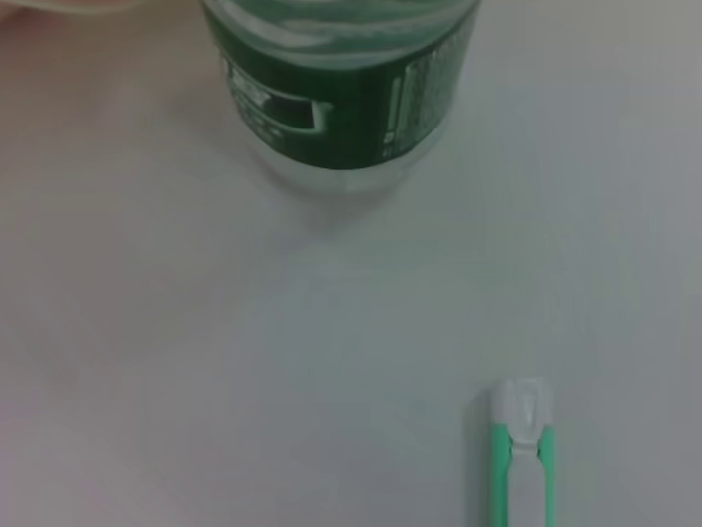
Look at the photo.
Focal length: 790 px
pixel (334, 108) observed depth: 16.0 centimetres
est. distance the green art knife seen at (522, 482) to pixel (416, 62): 10.6 centimetres
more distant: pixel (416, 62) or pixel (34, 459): pixel (34, 459)
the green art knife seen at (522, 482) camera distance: 19.3 centimetres
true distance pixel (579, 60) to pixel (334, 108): 10.5 centimetres
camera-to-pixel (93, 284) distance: 21.8 centimetres
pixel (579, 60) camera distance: 23.3 centimetres
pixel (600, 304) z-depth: 21.6 centimetres
